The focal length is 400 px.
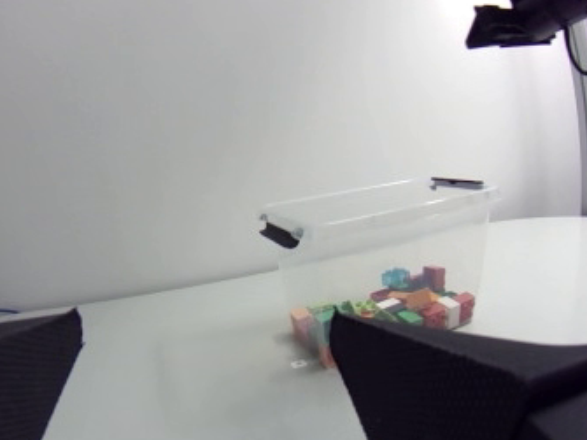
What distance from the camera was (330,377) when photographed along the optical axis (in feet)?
1.383

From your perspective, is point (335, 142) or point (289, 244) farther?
point (335, 142)

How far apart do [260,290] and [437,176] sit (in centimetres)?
54.4

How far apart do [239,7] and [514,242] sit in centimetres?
78.0

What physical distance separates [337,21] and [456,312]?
66.0 centimetres

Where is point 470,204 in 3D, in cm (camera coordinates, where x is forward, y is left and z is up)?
(43.3, -20.9, 1.8)

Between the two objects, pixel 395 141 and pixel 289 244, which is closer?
pixel 289 244

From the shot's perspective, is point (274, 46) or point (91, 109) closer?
point (91, 109)

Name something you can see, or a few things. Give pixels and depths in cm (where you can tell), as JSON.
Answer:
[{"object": "clear container", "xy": [379, 212]}, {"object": "white table", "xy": [184, 393], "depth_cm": 40.6}]

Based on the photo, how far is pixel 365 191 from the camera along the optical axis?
1.915ft

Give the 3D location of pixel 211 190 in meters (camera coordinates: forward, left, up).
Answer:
(0.781, 0.164, 0.060)

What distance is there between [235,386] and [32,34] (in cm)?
74.8

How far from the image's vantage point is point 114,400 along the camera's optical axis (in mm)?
388

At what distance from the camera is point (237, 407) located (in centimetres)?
37.8

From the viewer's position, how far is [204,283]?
2.648 ft

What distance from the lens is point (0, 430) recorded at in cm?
5.1

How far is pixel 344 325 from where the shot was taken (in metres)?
0.103

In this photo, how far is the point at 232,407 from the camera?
0.380 m
